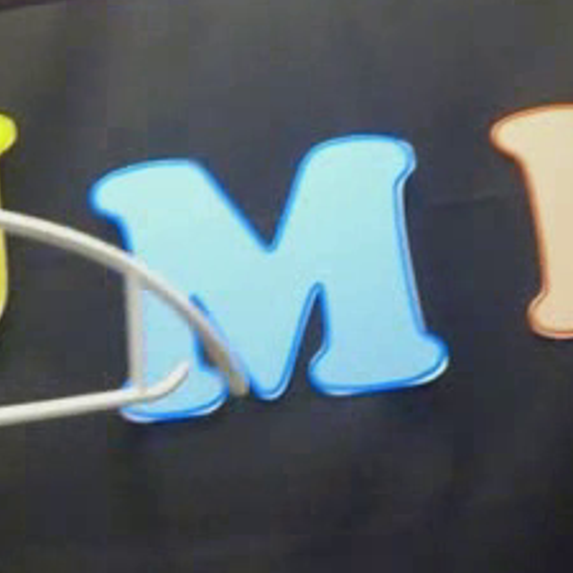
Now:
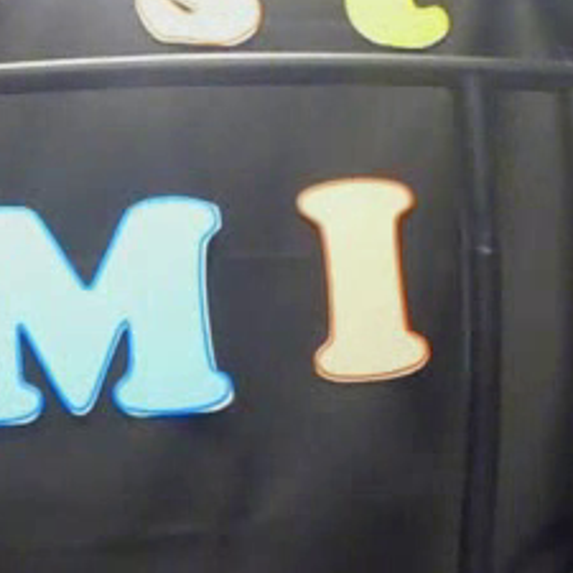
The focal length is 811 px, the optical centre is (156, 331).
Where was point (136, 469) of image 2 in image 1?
[339, 456]
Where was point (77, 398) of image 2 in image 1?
[267, 379]
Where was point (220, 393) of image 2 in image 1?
[432, 360]
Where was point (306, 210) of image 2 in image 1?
[503, 143]
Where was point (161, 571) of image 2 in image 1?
[373, 572]
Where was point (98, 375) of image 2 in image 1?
[290, 350]
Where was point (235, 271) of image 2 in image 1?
[435, 218]
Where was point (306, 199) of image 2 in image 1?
[502, 132]
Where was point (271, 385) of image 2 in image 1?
[483, 348]
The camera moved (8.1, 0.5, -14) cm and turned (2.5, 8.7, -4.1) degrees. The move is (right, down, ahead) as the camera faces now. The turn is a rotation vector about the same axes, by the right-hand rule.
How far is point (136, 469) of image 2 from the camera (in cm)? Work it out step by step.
Match in image 1: (339, 456)
Lens distortion: too large to triangulate
Depth by eye ≈ 98.7 cm
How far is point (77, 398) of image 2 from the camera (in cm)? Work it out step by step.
Match in image 1: (267, 379)
Lens distortion: too large to triangulate
Depth by eye ≈ 97.4 cm
